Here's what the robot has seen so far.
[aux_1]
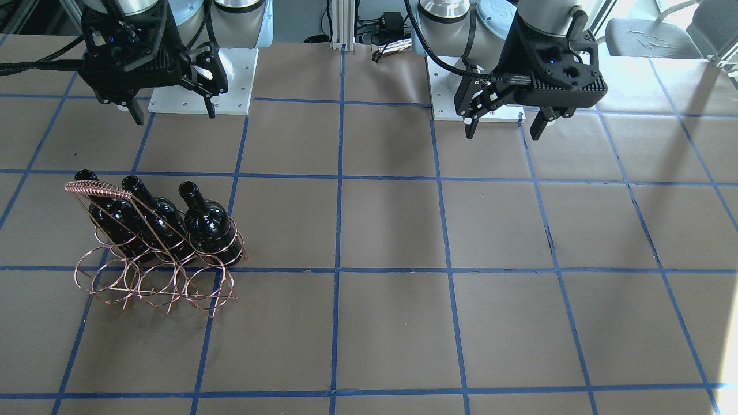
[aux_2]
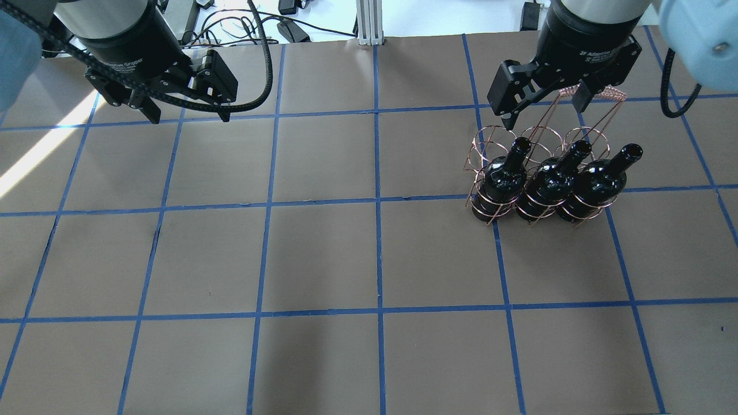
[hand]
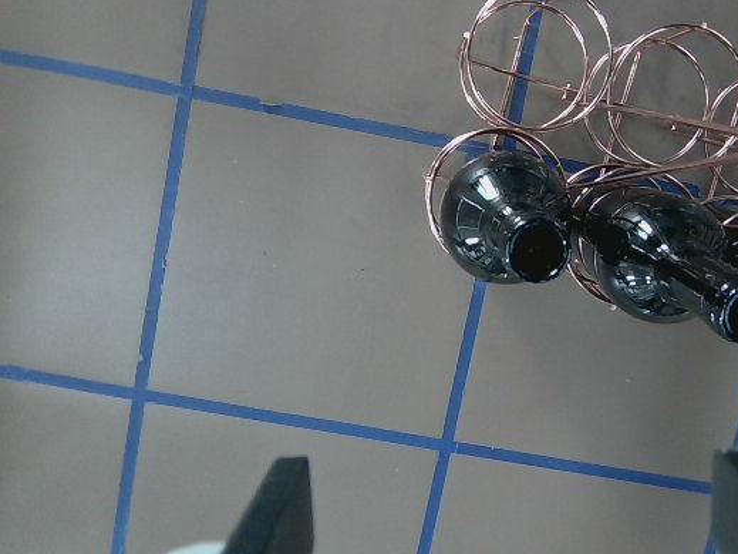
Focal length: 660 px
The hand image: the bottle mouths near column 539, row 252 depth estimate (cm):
25
